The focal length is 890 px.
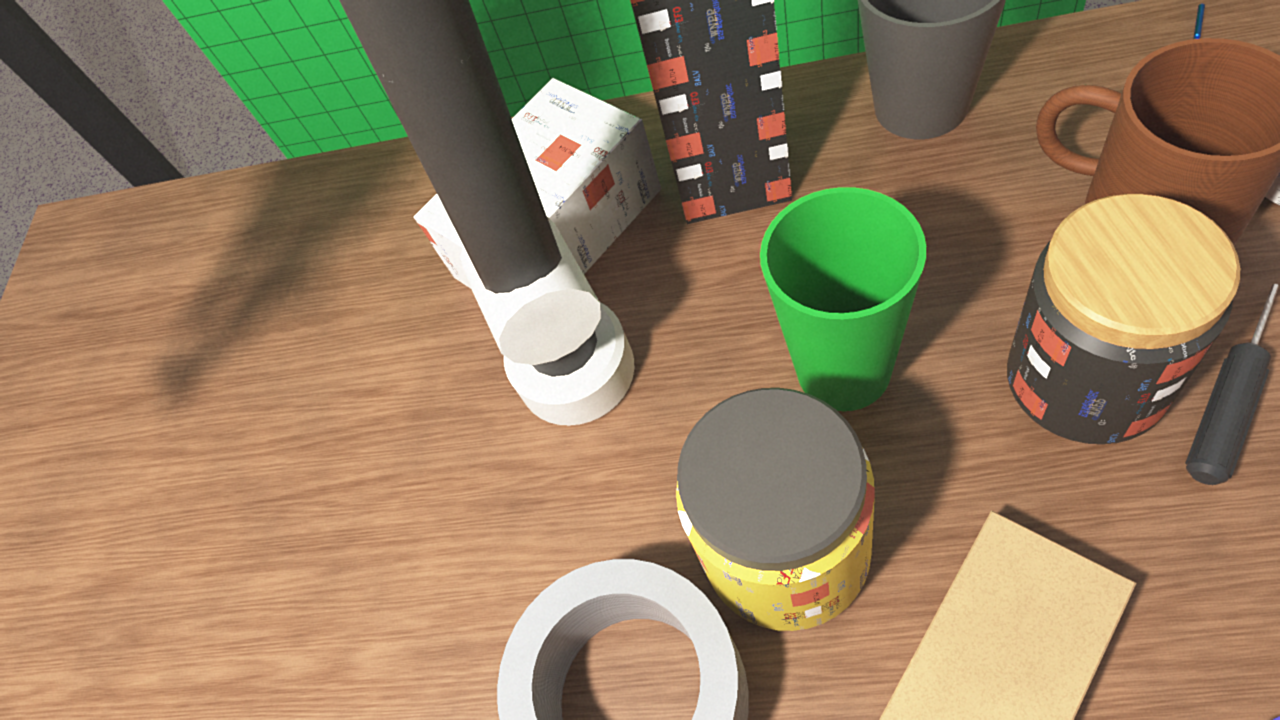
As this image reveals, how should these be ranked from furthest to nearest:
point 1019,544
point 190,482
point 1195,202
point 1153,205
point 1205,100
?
point 190,482
point 1205,100
point 1195,202
point 1019,544
point 1153,205

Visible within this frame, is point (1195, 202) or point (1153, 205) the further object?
point (1195, 202)

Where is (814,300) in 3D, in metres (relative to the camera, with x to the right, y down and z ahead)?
(0.093, -0.032, 0.476)

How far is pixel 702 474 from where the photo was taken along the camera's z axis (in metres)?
0.367

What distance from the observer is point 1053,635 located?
1.268ft

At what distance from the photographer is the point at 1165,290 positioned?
363mm

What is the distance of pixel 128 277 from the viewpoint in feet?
2.130

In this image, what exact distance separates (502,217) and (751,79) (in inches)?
6.87

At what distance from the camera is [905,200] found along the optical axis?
1.780 ft

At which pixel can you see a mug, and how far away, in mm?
(1189, 115), 486 mm

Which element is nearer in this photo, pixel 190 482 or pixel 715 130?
pixel 715 130

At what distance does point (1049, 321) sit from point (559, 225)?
0.268 metres

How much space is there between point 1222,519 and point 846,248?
0.707 feet

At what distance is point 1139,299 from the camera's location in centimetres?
36.3

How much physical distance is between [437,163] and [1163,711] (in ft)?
1.255

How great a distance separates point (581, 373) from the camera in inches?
19.18

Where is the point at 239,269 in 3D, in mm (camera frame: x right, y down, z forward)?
(-283, -64, 630)

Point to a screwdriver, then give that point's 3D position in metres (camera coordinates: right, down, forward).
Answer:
(1231, 408), at (0.281, 0.023, 0.423)

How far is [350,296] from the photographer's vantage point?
23.47 inches
